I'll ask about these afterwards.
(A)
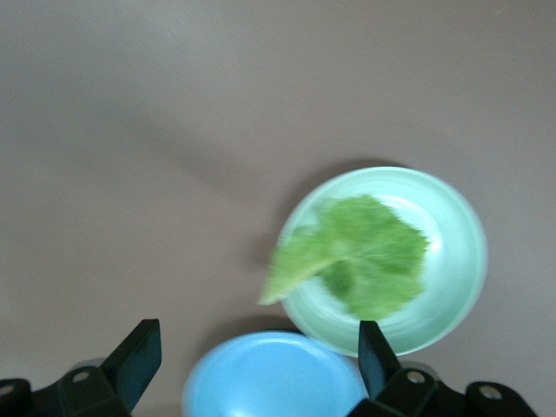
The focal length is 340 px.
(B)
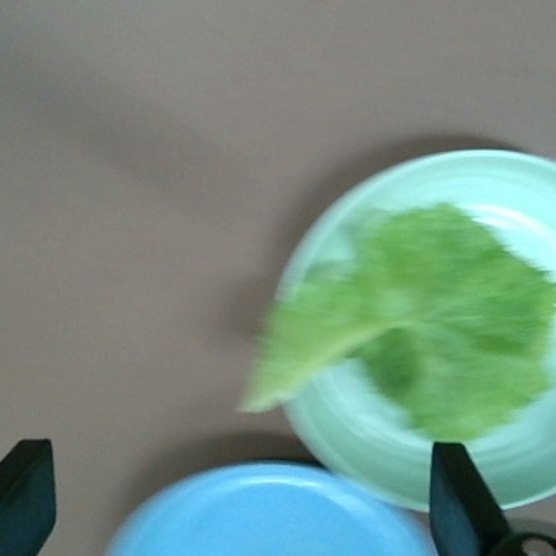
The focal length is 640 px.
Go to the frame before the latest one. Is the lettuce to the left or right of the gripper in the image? Right
